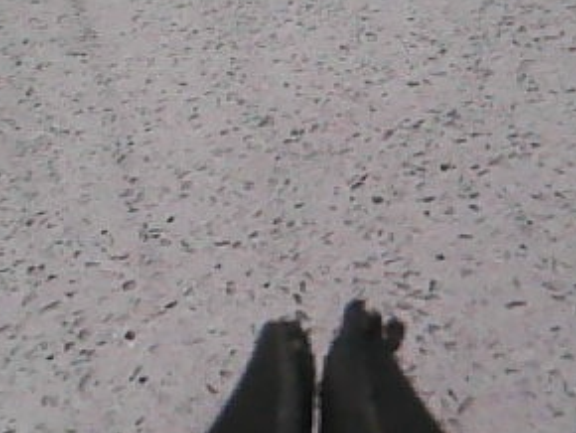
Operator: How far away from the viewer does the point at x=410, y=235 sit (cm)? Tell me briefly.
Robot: It's roughly 19.8 centimetres from the lens.
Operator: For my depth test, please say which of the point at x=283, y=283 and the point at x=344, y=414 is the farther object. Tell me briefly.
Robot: The point at x=283, y=283, it's more distant.
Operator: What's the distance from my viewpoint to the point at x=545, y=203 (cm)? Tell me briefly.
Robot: 19.9 centimetres, roughly.
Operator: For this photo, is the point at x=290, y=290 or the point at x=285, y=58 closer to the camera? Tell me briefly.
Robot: The point at x=290, y=290 is in front.
